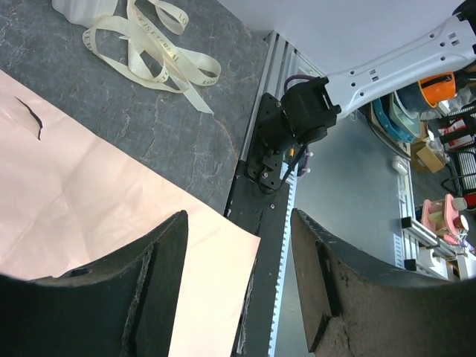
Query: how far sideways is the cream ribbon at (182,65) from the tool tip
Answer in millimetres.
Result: 95 millimetres to the left to line up with the cream ribbon at (182,65).
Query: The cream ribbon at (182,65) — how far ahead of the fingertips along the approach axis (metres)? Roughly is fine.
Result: 0.37 metres along the approach axis.
